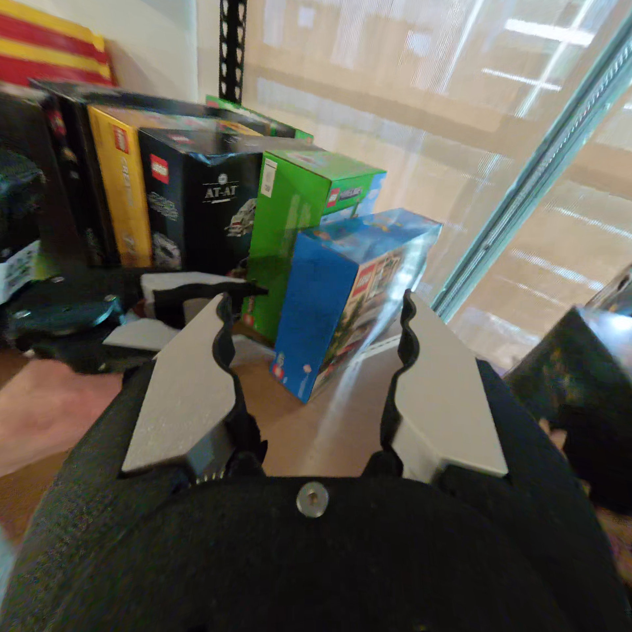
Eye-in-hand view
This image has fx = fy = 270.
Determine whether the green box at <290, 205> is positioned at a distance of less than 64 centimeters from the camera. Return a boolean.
true
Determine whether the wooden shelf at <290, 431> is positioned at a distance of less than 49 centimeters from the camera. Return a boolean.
true
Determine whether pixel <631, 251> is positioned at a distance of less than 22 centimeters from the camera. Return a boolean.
false
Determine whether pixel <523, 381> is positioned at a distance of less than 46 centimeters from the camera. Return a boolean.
true
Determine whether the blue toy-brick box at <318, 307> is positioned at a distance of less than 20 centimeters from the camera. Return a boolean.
false
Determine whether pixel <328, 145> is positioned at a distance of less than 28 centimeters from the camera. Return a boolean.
false
